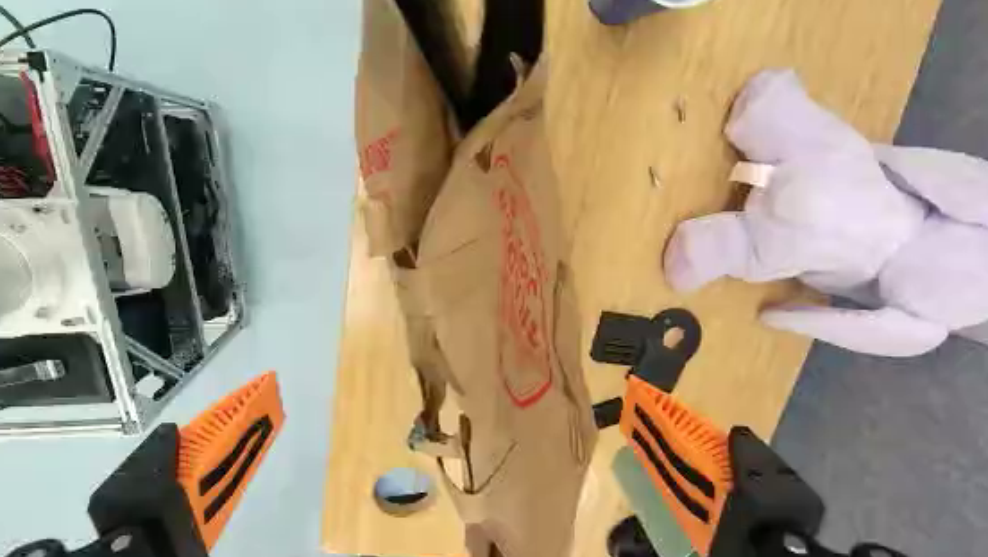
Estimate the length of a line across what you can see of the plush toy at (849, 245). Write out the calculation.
True size ≈ 20.1 cm
Edge pixels: (809, 335), (896, 145)
Size in pixels = sqrt((896 - 809)^2 + (335 - 145)^2) = 209 px
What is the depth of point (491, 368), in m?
0.203
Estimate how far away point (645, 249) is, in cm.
49.2
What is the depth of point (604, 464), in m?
0.582
